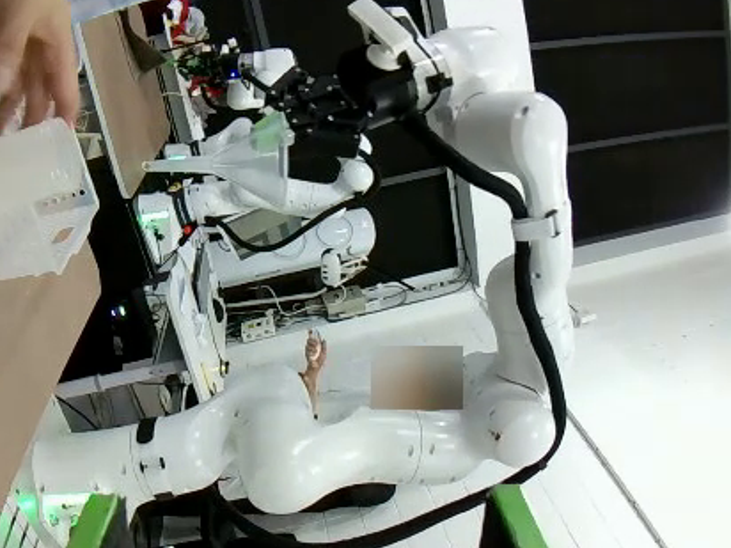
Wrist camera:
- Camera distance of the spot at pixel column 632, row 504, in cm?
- Its depth is about 282.9 cm.
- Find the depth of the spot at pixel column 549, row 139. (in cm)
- 68.2 cm.
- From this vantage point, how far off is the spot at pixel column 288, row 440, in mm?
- Estimated at 758 mm.
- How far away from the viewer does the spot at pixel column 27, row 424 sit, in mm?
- 542 mm.
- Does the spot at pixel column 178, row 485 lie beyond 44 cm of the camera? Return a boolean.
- True
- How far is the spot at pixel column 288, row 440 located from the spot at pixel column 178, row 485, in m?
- Around 0.177 m.
